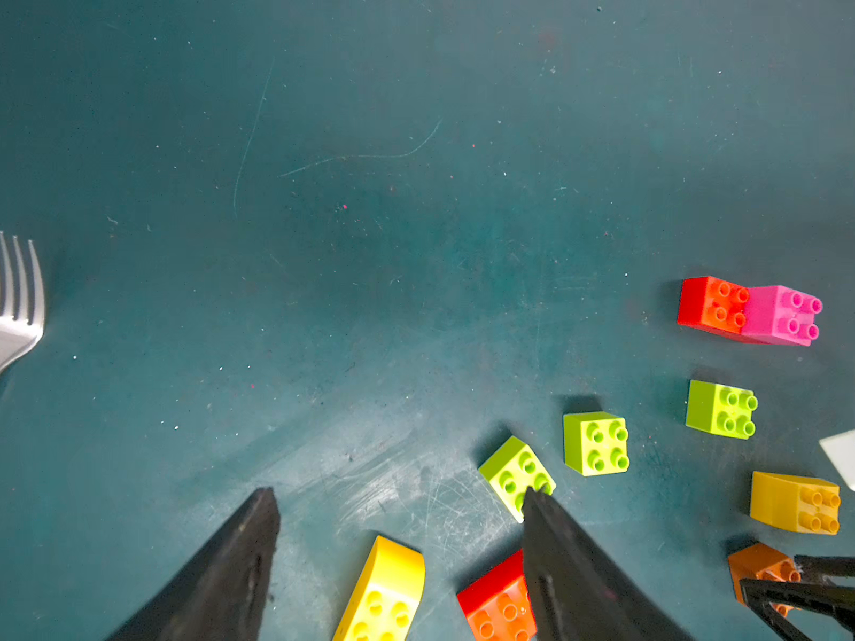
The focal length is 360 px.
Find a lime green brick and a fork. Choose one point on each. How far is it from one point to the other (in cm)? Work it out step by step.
Lime green brick: pixel (513, 470), depth ≈ 21.6 cm
Fork: pixel (11, 332), depth ≈ 18.6 cm
Offset in the image plane ≈ 28.2 cm
Depth offset = 21.6 − 18.6 = 3.0 cm
Straight-line distance = √(offset in the image plane² + depth offset²) = √(28.2² + 3.0²) = 28.4 cm
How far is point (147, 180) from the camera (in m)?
0.204
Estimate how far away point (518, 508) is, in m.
0.217
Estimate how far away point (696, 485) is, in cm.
25.4
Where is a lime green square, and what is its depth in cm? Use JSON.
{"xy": [596, 432], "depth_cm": 22.0}
